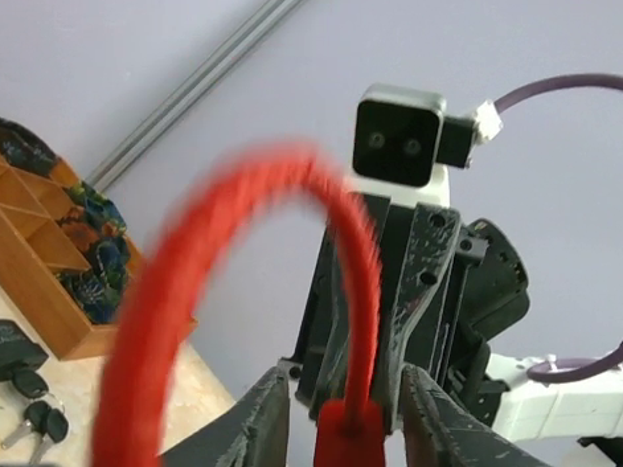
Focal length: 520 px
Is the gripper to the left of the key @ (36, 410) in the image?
no
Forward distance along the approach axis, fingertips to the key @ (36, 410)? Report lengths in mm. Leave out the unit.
129
